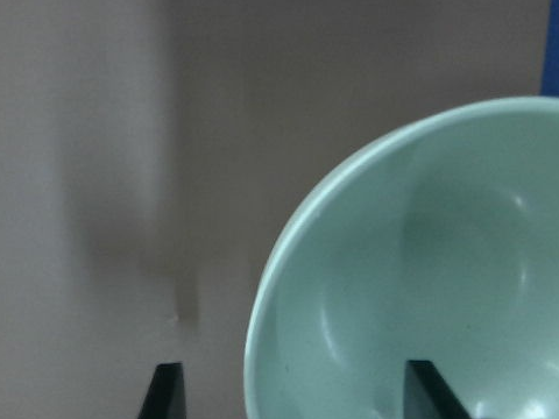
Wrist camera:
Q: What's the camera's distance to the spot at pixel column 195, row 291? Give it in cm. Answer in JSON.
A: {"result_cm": 18.8}
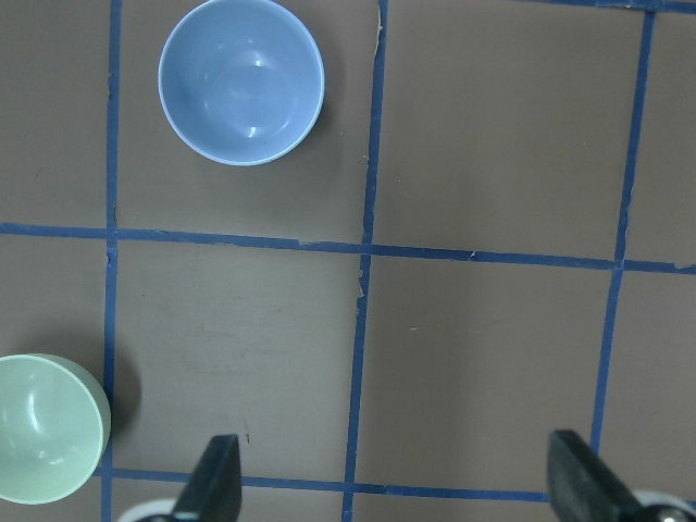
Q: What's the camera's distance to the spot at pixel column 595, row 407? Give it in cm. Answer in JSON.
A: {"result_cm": 49.5}
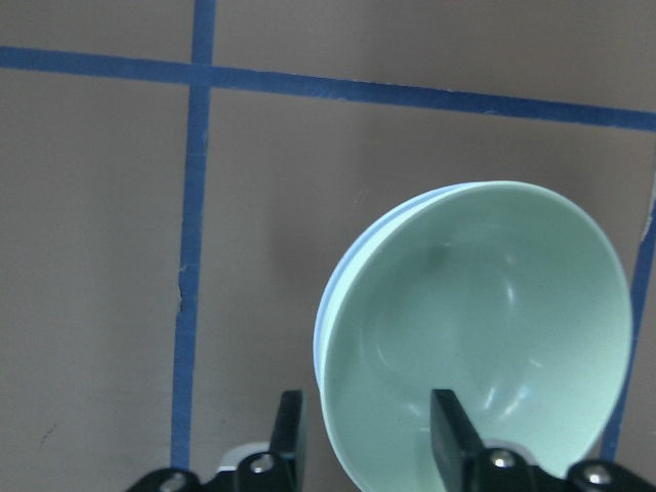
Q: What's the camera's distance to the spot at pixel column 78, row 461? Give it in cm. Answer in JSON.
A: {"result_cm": 25.3}
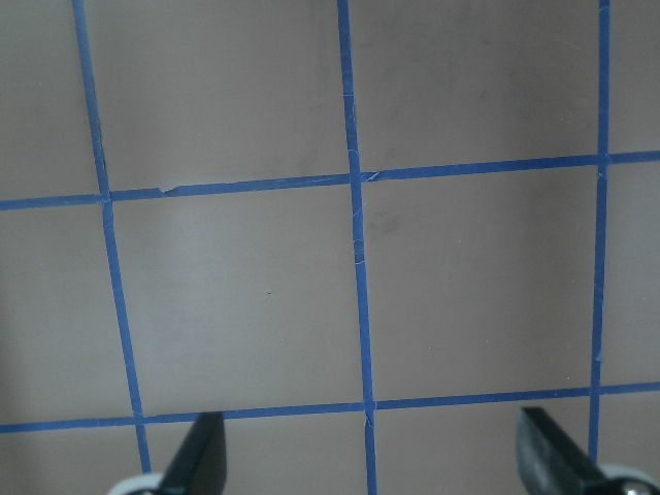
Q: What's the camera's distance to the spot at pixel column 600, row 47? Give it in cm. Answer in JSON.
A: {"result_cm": 44.1}
